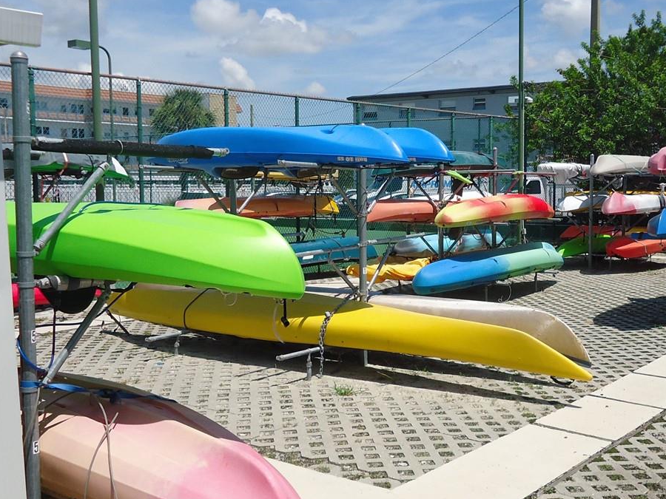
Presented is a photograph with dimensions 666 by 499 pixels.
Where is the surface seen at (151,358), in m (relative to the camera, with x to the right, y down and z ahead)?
(-2.09, 1.27, 9.26)

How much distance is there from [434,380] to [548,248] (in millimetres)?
6817

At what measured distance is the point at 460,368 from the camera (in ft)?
27.7

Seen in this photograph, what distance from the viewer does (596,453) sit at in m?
5.84

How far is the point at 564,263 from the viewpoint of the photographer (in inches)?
687

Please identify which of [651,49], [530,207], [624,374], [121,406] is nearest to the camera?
[121,406]

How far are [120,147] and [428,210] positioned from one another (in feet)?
31.8

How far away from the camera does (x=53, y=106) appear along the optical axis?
1242 cm

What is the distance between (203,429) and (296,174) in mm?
7055

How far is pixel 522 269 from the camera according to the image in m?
12.8

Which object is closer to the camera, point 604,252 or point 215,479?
point 215,479

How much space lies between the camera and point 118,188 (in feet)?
45.5

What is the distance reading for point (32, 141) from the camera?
14.0 ft

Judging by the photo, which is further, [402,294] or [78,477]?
[402,294]

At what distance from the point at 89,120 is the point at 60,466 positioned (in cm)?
895

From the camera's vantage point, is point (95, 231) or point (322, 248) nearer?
point (95, 231)

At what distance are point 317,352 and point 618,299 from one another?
6102 mm

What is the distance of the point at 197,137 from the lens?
860 cm

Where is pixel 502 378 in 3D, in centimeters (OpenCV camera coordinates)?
(177, 134, 802)

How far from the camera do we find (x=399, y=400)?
292 inches

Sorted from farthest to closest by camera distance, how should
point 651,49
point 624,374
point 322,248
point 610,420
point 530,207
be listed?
point 651,49 > point 530,207 > point 322,248 > point 624,374 > point 610,420

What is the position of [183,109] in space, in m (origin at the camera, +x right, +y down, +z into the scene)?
(-2.52, -2.39, 13.63)

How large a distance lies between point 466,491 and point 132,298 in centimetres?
643
